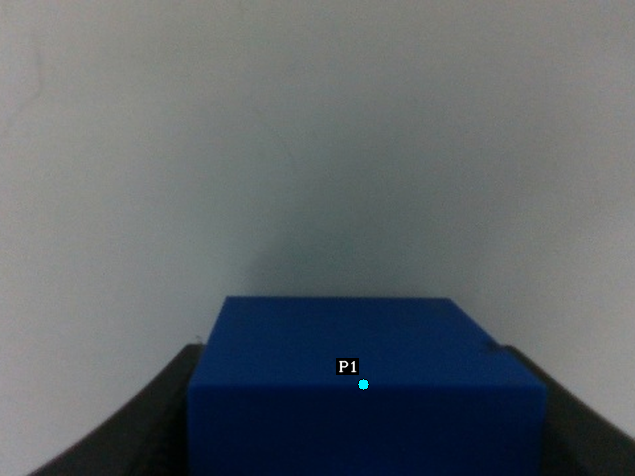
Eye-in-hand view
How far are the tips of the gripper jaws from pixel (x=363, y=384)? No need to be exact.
0.02 meters.
